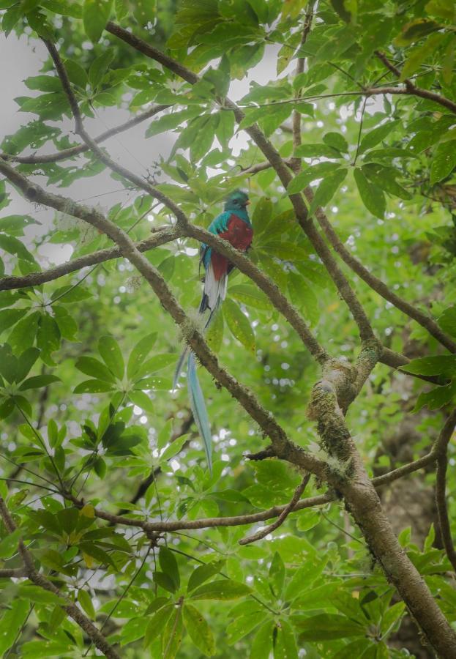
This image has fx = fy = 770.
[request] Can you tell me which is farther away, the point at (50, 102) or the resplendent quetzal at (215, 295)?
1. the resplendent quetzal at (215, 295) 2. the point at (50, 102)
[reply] 1
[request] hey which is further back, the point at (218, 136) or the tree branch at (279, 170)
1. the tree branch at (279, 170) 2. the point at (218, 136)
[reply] 1
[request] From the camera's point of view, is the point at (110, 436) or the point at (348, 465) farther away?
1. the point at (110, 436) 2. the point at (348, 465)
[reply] 1
